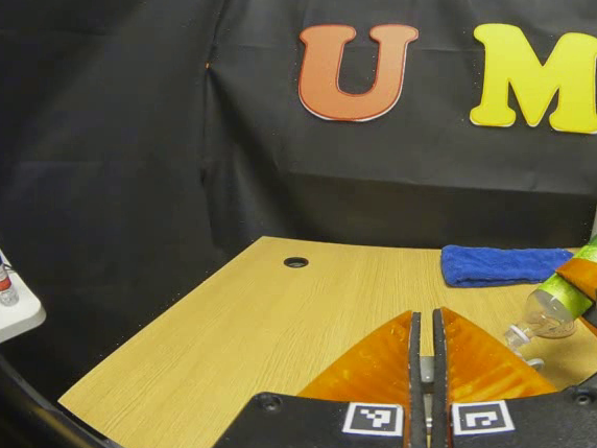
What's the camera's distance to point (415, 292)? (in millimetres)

545 mm

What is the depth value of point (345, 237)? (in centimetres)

82.1 cm

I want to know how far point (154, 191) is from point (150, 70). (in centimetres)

33.1 cm

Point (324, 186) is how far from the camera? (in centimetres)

80.5 cm

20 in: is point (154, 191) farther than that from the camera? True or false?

true

